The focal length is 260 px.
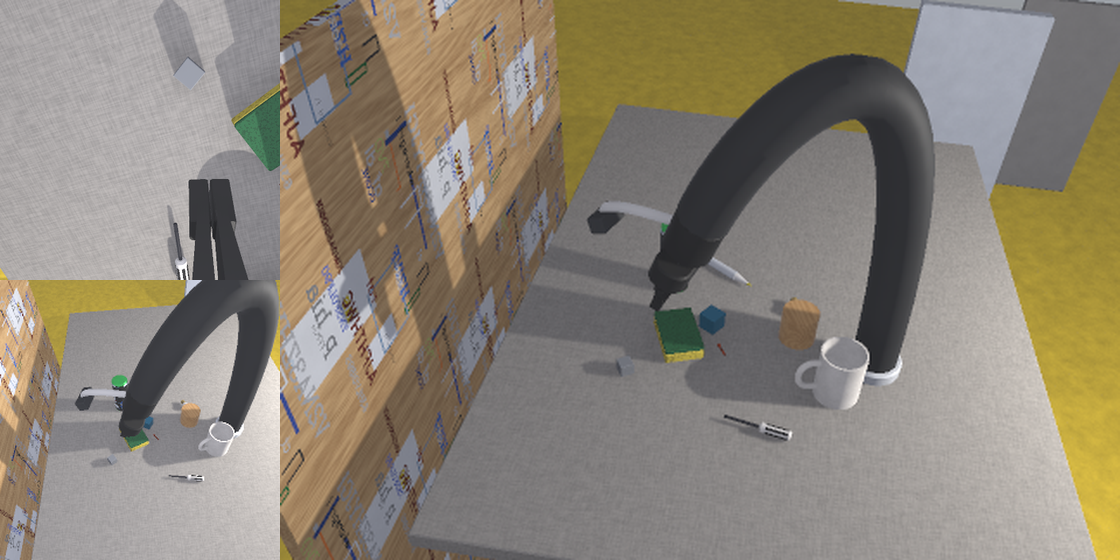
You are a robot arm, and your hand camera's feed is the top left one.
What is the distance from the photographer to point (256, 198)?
29.1 centimetres

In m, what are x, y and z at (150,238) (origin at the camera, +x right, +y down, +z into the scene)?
(0.015, 0.127, 0.337)

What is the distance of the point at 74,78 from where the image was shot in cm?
28.3

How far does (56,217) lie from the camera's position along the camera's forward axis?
0.350 metres

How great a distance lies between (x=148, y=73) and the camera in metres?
0.267

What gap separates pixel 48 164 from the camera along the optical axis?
1.065 ft

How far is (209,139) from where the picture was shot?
27.8cm

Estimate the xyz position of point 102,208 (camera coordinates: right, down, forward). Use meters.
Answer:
(-0.045, 0.084, 0.333)

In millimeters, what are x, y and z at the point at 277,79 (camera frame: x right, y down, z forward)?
(138, -61, 243)

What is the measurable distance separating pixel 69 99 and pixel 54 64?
0.037m

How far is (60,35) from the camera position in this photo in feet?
0.890

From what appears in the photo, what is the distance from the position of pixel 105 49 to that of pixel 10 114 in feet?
0.424

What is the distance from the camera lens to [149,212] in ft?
1.062

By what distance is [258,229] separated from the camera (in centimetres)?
30.5

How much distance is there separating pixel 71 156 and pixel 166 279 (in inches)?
8.23
